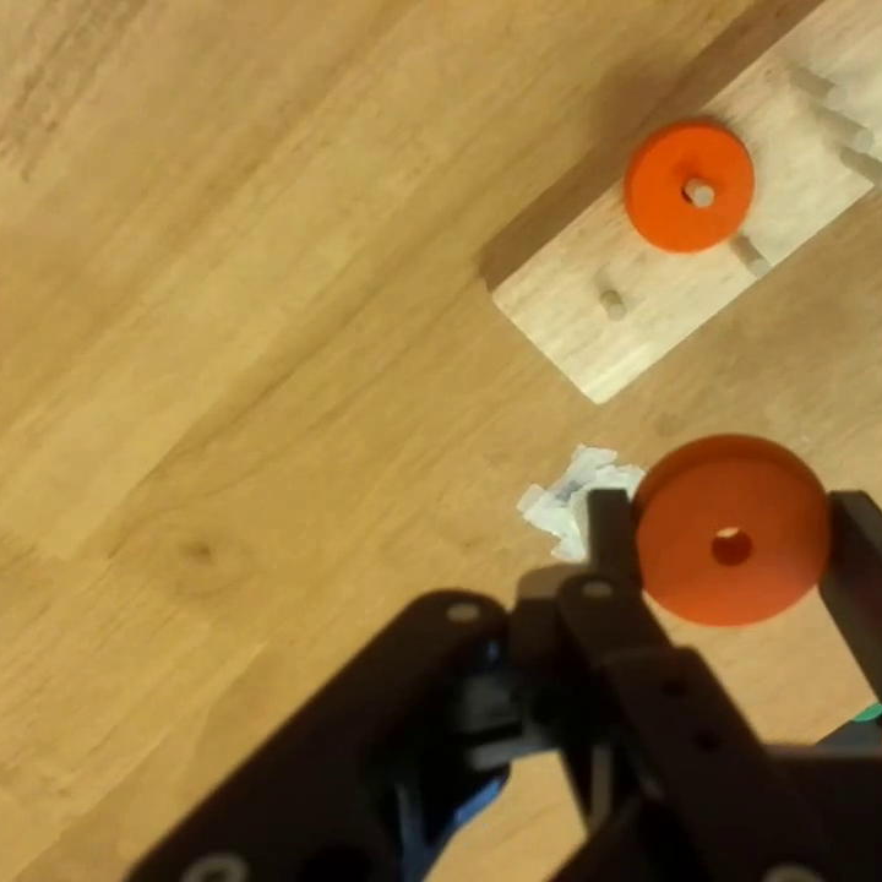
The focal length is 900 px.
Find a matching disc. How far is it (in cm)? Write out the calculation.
Location: (659, 184)
Edges: (688, 119), (688, 254)
Apparent size = 254 − 119 = 135 px
Actual size ≈ 3.7 cm
Depth = focal length × actual size / apparent size = 900 × 3.7 / 135 = 24.7 cm
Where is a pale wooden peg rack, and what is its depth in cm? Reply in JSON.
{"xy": [678, 294], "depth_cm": 28.0}
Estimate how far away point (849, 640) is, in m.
0.154
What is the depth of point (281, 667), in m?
0.351
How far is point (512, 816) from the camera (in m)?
0.415
